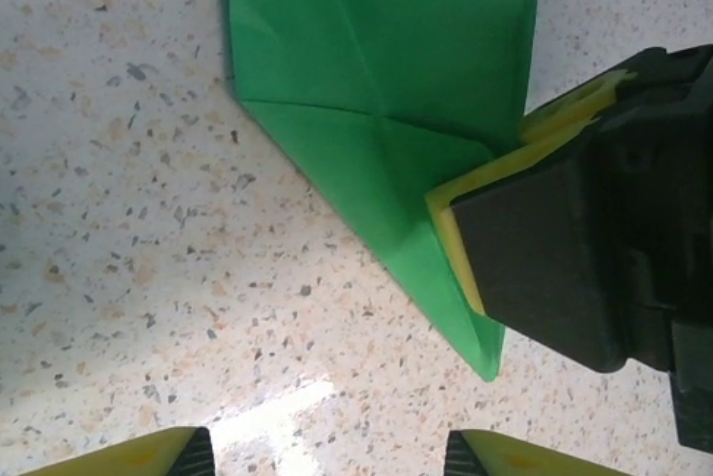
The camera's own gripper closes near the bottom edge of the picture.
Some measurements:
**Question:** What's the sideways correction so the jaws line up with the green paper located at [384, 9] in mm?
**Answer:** Right by 15mm

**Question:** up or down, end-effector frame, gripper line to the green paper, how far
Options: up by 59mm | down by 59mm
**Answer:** up by 59mm

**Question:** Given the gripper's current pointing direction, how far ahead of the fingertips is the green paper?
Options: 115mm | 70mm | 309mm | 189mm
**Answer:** 115mm

